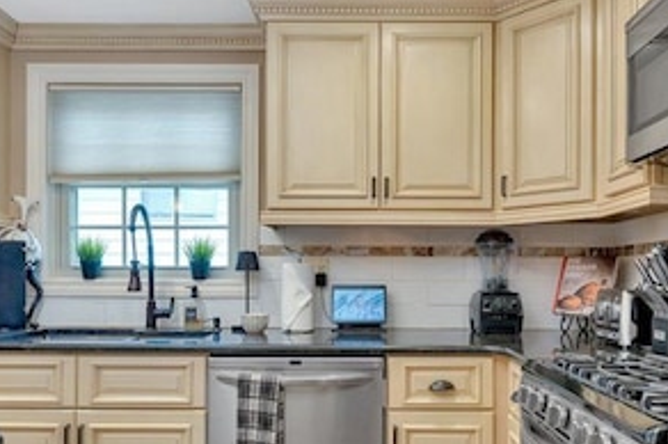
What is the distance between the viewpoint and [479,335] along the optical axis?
2674 mm

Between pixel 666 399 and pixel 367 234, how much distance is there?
1.93m

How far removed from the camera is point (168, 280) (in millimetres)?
3181

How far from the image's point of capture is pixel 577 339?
2.45m

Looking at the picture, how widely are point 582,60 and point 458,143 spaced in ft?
1.78

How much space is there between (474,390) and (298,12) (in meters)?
1.61

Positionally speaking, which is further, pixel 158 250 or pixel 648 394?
pixel 158 250

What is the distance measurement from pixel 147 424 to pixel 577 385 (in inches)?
61.9

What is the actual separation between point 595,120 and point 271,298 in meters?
1.56

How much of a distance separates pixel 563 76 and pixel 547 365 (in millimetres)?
1260

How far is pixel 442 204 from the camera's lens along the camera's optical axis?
277 cm

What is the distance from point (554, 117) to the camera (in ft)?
8.53

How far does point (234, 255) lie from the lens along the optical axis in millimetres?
3210

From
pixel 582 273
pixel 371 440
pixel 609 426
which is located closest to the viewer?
pixel 609 426

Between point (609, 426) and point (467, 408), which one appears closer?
point (609, 426)

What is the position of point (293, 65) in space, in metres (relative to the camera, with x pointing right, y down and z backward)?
(-0.15, -0.61, -2.82)

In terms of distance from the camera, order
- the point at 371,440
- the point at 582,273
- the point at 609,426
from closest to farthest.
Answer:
the point at 609,426 < the point at 371,440 < the point at 582,273

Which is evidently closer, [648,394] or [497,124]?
[648,394]

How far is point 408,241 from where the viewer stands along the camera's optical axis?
10.0 feet

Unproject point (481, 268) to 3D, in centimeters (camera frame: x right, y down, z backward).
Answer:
(65, 21, -300)

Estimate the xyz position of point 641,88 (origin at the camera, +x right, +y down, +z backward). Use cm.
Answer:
(86, -37, -193)

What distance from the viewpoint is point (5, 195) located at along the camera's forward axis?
3.22m

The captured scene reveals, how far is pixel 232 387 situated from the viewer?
2419mm
